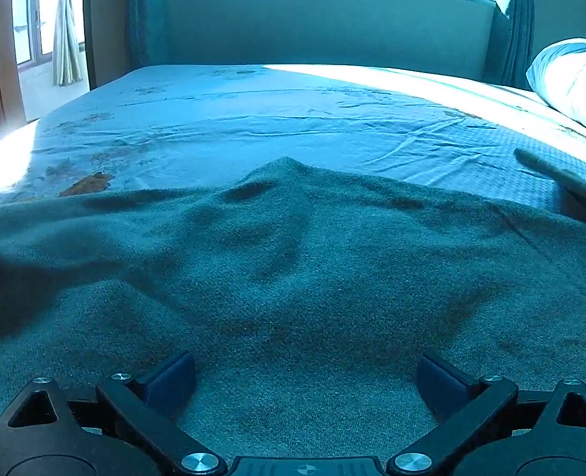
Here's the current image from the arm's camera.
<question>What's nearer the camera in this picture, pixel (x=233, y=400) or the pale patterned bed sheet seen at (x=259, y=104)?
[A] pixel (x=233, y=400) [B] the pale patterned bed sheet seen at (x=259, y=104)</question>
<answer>A</answer>
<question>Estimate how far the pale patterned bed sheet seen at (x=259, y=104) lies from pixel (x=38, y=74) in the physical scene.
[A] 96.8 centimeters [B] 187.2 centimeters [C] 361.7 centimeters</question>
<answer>C</answer>
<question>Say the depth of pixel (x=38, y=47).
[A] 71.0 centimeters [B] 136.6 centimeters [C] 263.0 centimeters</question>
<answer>C</answer>
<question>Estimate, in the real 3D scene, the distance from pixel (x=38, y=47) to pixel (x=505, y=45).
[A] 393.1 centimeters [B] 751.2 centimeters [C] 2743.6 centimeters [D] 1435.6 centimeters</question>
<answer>A</answer>
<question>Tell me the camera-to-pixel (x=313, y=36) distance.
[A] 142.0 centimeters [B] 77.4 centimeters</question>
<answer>A</answer>
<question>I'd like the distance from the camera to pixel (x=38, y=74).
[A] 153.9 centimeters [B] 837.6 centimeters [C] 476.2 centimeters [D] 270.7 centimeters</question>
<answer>D</answer>
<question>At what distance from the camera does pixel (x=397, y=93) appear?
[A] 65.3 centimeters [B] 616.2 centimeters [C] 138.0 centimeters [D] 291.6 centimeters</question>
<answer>A</answer>
